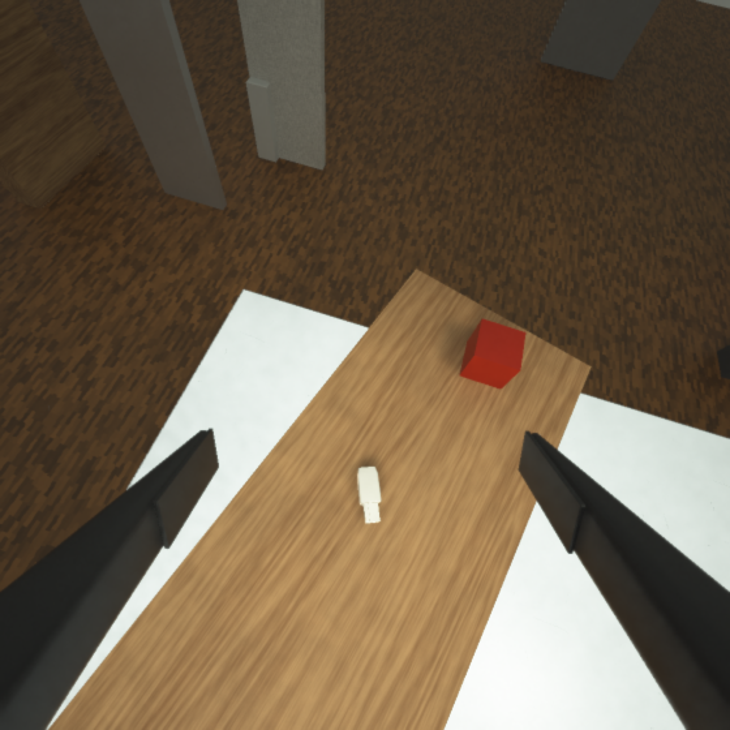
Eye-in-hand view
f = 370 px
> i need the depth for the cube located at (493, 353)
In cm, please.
Close to 34.5 cm.
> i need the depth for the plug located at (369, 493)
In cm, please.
Close to 30.8 cm.
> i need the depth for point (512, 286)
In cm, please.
Close to 144.5 cm.
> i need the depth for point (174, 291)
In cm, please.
Close to 129.2 cm.
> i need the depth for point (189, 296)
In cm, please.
Close to 128.9 cm.
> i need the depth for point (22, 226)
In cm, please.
Close to 135.9 cm.
